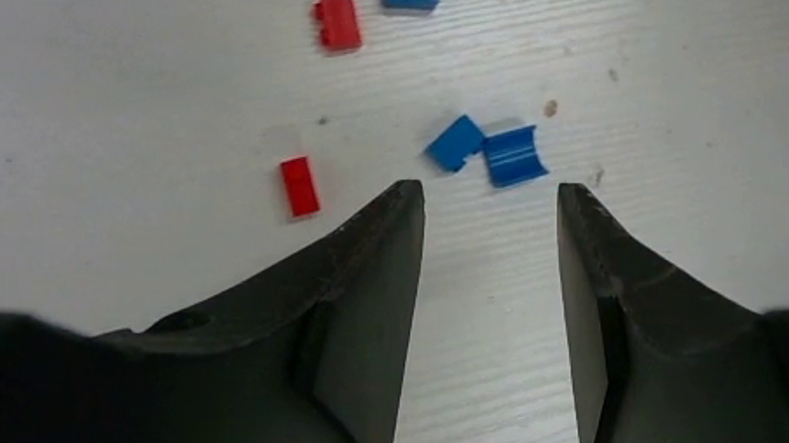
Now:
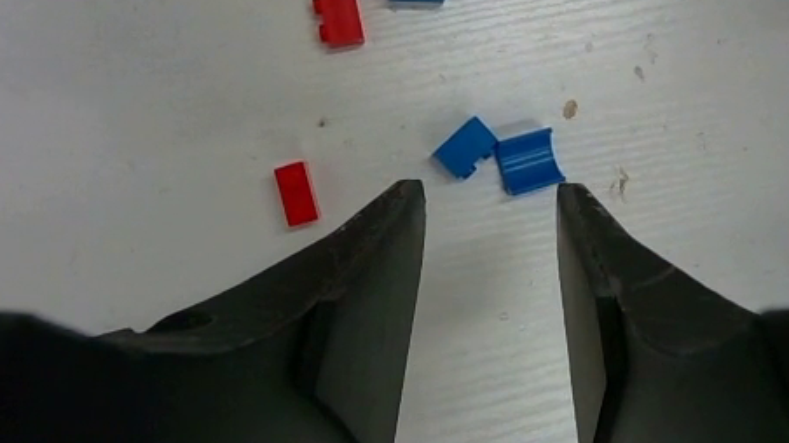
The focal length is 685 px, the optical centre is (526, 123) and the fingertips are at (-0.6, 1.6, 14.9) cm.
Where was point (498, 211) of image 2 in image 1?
[486, 203]
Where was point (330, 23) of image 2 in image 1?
[330, 28]
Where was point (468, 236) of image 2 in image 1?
[458, 225]
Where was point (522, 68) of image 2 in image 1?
[507, 71]
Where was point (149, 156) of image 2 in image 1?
[159, 151]
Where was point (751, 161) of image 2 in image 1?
[715, 156]
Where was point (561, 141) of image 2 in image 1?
[543, 138]
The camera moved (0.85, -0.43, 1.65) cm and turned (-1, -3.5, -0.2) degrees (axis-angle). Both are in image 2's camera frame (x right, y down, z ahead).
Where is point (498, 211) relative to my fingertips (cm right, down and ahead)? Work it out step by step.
Match in image 1: (486, 203)
Lens distortion: small
Corrected for the turn = (486, 203) rotated by (1, 3.5, 0.2) degrees = (528, 191)
Disparity in x = 528 - 498 = 30 px
Pixels from centre = 528 - 526 = 2 px
Depth = (focal length * move right - pixels from centre * move ahead) / disparity = (685 * 0.85 - 2 * 1.65) / 30 = (582.25 - 3.3) / 30 = 578.95 / 30 = 19.3 cm
Right of the camera = (x - centre x) * depth / focal length = (498 - 526) * 19.3 / 685 = -0.8 cm
Down from the camera = (y - centre y) * depth / focal length = (211 - 123) * 19.3 / 685 = 2.5 cm
Offset = (right, down, depth) - fingertips = (-0.8, 2.5, 19.3) - (-0.6, 1.6, 14.9) = (-0.2, 0.9, 4.4) cm
Would closing now pinch that exact spot? no
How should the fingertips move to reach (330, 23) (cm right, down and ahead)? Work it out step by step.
Match in image 1: (330, 28)
Lens distortion: small
Corrected for the turn = (330, 28) rotated by (1, 3.5, 0.2) degrees = (374, 17)
Disparity in x = 374 - 330 = 44 px
Pixels from centre = 374 - 526 = -152 px
Depth = (focal length * move right - pixels from centre * move ahead) / disparity = (685 * 0.85 - (-152) * 1.65) / 44 = (582.25 - (-250.8)) / 44 = 833.05 / 44 = 18.9 cm
Right of the camera = (x - centre x) * depth / focal length = (330 - 526) * 18.9 / 685 = -5.4 cm
Down from the camera = (y - centre y) * depth / focal length = (23 - 123) * 18.9 / 685 = -2.8 cm
Offset = (right, down, depth) - fingertips = (-5.4, -2.8, 18.9) - (-0.6, 1.6, 14.9) = (-4.8, -4.4, 4.0) cm
Would closing now pinch that exact spot? no
